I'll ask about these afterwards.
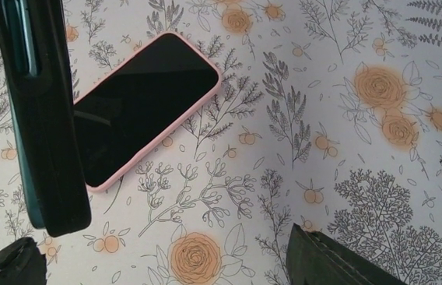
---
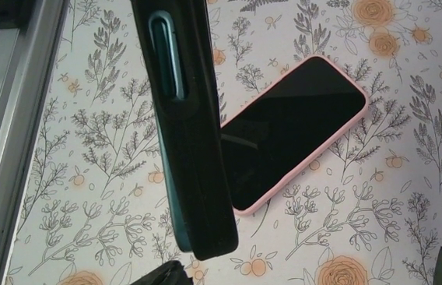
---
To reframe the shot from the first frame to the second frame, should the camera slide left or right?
Left.

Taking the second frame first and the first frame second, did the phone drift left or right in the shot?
Left.

